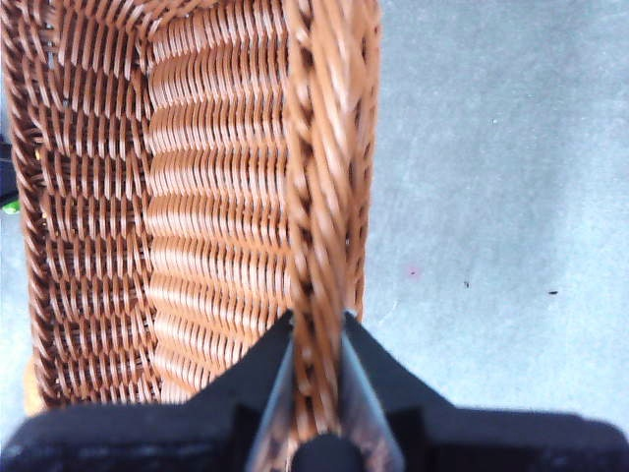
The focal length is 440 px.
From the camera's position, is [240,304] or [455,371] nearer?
[240,304]

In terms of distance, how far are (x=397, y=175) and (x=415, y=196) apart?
0.020 metres

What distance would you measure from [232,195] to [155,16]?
106 mm

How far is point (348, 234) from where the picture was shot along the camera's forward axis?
117 millimetres

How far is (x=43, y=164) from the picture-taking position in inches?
8.63

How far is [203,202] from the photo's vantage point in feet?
0.686

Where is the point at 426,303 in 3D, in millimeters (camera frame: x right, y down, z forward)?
(76, 50, 324)

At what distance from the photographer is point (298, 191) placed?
112mm

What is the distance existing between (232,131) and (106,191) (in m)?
0.088

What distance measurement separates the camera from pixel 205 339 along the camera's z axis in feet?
0.700

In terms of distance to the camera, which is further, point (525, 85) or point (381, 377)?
point (525, 85)

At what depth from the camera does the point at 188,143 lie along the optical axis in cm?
21.7

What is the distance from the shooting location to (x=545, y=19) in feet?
0.964

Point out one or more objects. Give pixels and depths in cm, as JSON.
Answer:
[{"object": "brown wicker basket", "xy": [198, 217], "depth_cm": 21.3}]

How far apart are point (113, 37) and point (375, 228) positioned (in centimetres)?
20.6

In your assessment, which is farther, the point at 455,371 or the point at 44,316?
the point at 455,371

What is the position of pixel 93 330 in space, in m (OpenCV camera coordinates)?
(-0.120, 0.051, 0.235)

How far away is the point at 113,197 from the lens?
0.239 metres
